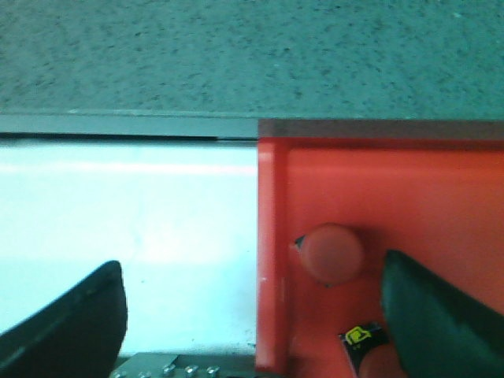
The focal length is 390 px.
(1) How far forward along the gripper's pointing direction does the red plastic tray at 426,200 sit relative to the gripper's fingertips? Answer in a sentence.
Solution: Moving straight along its axis, the tool tip reaches the level of the red plastic tray at 426,200 after 19 cm.
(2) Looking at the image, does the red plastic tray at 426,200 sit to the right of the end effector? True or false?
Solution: True
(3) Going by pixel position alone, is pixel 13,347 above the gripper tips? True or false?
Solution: False.
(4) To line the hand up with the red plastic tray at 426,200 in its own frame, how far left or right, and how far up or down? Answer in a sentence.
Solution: The sideways and vertical offset from the gripper's axis to the red plastic tray at 426,200 is 14 cm to the right and 5 cm down.
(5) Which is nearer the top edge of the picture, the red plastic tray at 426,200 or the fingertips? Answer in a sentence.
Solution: The red plastic tray at 426,200 is closer to the top edge than the fingertips.
